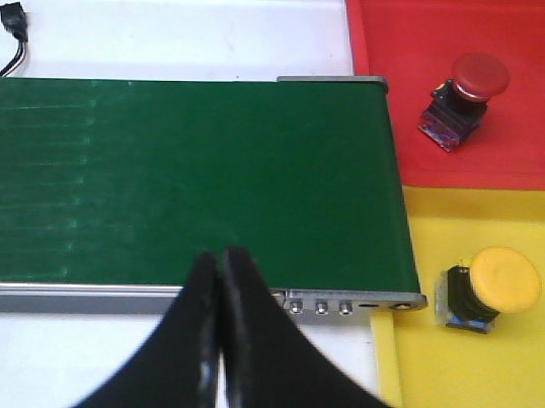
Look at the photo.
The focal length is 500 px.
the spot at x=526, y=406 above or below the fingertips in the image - Below.
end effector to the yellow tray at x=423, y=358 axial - 164 mm.
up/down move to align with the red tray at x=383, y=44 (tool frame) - 3 mm up.
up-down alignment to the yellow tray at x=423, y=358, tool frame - 170 mm down.
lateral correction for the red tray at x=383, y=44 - Right.
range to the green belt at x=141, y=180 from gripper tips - 210 mm.
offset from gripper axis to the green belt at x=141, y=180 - 53 mm left, then 58 mm down.
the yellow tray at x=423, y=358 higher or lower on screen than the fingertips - Lower.
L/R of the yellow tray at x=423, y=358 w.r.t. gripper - Right.
